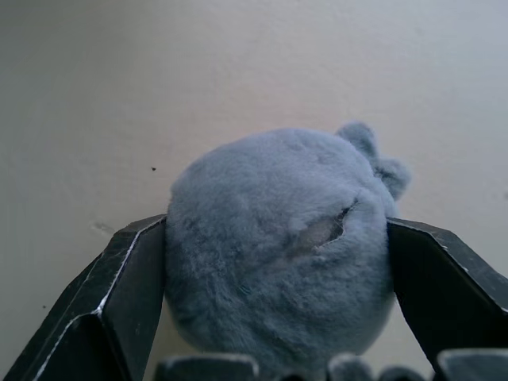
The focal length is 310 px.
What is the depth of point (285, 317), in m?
0.07
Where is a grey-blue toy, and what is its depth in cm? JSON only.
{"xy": [278, 247], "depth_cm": 7.8}
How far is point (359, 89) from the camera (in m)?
0.16
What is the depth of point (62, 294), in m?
0.06
